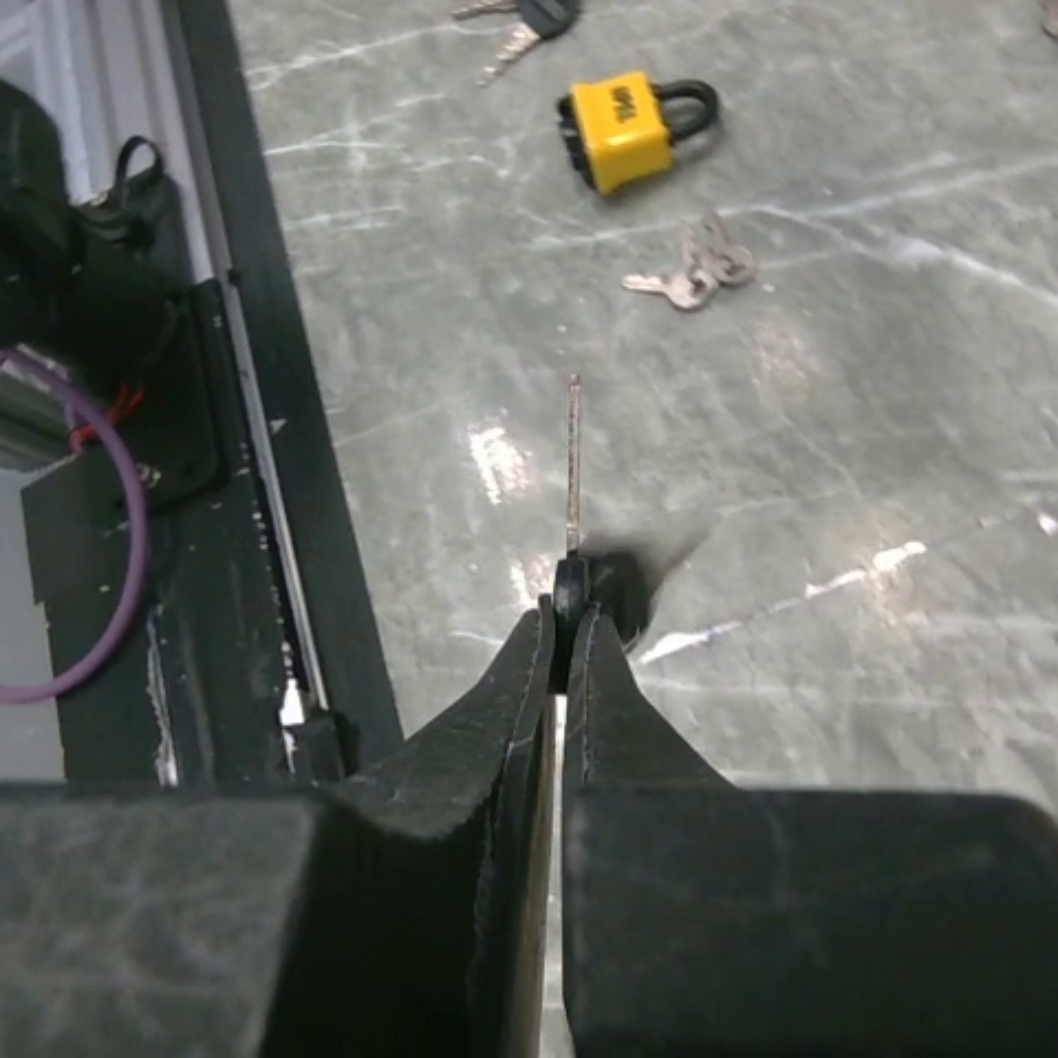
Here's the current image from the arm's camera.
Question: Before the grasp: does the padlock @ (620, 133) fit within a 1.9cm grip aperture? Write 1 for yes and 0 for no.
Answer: 0

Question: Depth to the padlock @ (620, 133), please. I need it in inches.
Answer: 14in

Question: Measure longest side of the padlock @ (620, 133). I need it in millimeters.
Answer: 70mm

